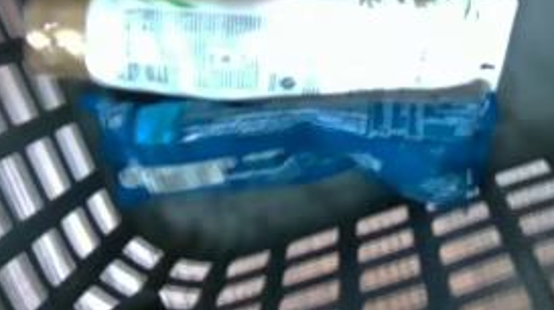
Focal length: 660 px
pixel (88,13) depth:
29.3 cm.
dist pixel (88,13) to pixel (542,264):
21.3 cm.
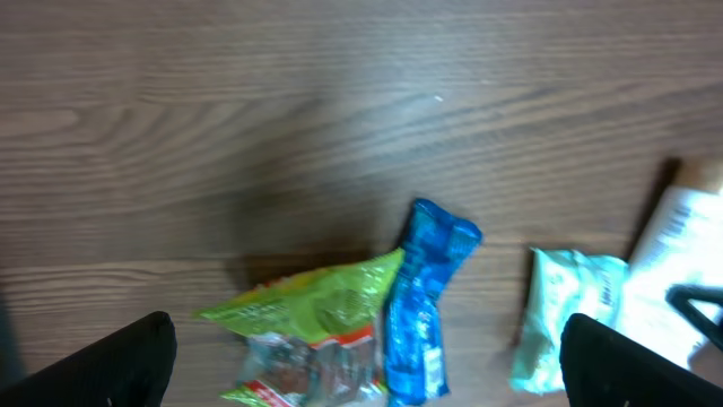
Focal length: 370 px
pixel (181,37) depth:
27.2 cm.
dist pixel (681,84) to pixel (568,43):
10.1 cm.
